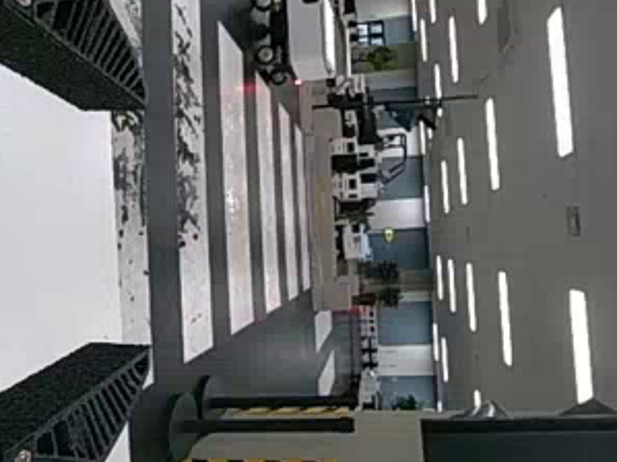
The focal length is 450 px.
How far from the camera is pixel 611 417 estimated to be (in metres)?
1.37

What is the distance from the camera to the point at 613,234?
309.2 cm

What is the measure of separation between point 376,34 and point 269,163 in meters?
10.11

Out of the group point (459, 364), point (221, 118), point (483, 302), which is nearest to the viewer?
point (221, 118)

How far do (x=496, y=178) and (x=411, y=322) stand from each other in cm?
759.4

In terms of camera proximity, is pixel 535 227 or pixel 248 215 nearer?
pixel 248 215

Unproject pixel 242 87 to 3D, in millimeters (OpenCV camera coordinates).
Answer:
(-547, -1189, 3699)

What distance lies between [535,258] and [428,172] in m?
8.13

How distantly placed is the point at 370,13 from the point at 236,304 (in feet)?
39.66

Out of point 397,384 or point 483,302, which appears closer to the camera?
point 483,302

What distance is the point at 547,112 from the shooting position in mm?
4157

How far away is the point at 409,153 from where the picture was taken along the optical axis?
13.21m

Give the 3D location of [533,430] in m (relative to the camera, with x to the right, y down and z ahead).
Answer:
(0.700, 0.621, 1.385)

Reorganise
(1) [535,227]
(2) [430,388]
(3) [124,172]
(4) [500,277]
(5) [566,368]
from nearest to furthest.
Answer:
(3) [124,172] → (5) [566,368] → (1) [535,227] → (4) [500,277] → (2) [430,388]

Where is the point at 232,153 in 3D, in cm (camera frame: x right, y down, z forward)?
(-57.2, -58.1, 336.0)

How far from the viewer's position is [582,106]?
135.60 inches

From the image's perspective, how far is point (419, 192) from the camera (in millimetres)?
13070

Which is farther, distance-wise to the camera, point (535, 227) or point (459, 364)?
point (459, 364)

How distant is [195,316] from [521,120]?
13.815 feet

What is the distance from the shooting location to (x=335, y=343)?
8.95m

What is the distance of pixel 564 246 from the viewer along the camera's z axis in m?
3.98

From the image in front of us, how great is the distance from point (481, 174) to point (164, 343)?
6.00 metres

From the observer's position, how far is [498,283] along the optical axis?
6.36m
